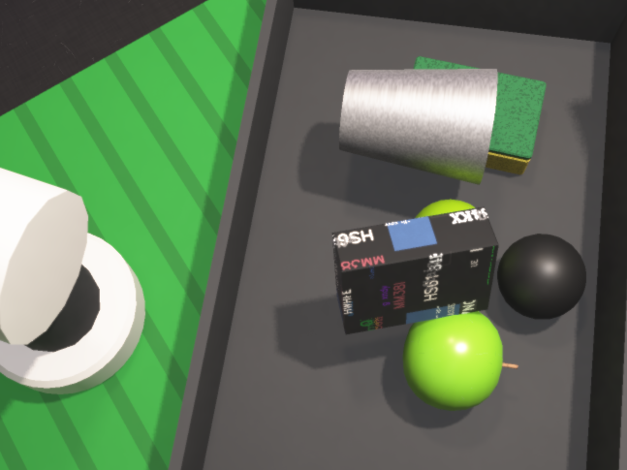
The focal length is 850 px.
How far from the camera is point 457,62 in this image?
2.133ft

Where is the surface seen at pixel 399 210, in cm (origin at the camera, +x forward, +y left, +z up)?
(61.2, -6.2, 1.7)

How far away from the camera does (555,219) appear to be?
605mm

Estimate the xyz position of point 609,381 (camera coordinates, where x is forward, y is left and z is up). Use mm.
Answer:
(524, -182, -90)

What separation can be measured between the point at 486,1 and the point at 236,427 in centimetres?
35.5

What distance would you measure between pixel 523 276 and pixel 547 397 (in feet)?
0.288

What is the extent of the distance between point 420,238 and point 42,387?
26.6 centimetres

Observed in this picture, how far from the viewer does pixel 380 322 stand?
20.34 inches

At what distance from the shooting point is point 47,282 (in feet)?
1.445

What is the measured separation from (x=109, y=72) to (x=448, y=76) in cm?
27.7

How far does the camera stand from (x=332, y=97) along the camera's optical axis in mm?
645

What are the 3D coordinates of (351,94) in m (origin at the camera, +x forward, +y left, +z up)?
(0.537, -0.024, 0.089)

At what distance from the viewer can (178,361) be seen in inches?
23.05

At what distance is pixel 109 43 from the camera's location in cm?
143.3

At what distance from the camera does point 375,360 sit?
1.894 feet

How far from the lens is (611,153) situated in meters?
0.597

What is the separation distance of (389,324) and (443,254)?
0.069 m
